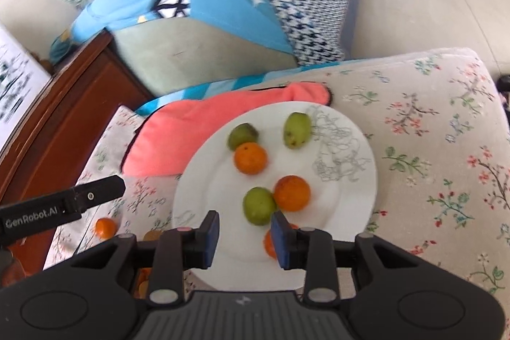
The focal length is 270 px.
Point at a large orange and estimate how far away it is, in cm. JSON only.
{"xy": [251, 158], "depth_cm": 25.8}
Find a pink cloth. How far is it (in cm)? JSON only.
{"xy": [173, 134], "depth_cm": 35.2}
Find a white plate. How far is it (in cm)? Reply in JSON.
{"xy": [337, 163], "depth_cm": 23.2}
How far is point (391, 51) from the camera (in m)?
0.740
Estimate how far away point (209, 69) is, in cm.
44.2
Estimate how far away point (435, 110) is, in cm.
21.7
